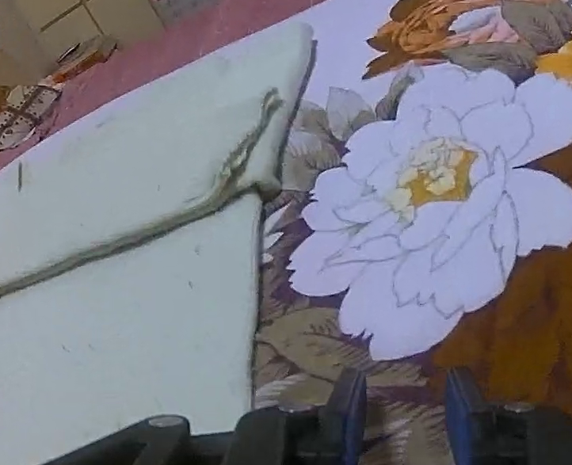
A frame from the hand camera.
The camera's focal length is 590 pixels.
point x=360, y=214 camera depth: 8.8 in
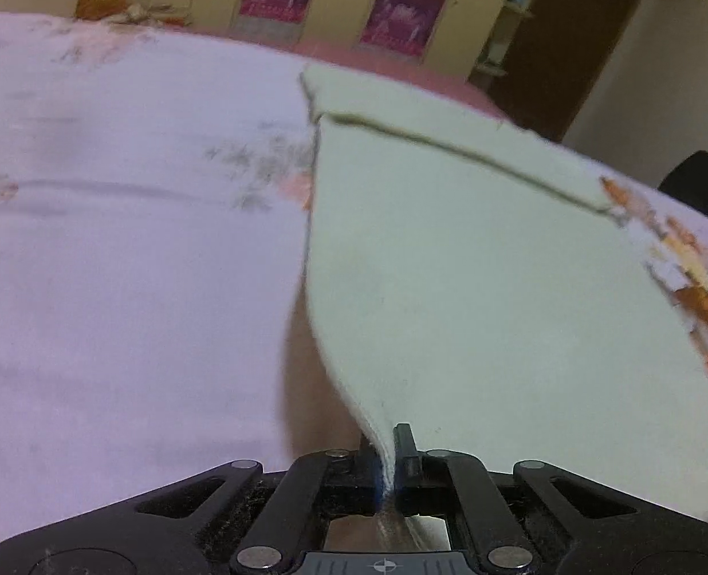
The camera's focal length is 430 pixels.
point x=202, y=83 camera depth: 12.5 in
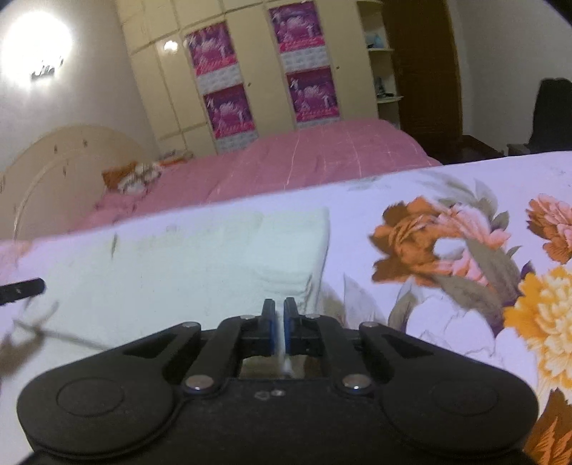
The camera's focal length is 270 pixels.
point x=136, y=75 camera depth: 72.8 in
